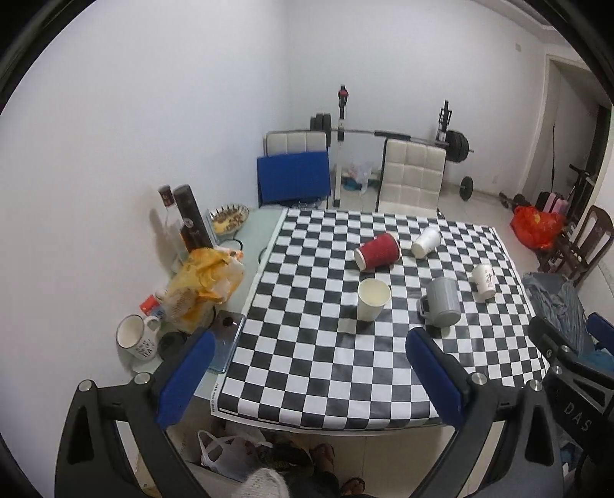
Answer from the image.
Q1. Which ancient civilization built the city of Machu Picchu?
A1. The Inca built Machu Picchu.

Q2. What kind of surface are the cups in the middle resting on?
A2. A black and white checkered table covering

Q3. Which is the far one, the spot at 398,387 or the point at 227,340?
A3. point at 227,340

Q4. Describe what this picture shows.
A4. A gripper with blue-padded fingers is held over a table with a checkered covering, where several cups and mugs are spread out, with clutter to the left and a barbell on a rack in the background.

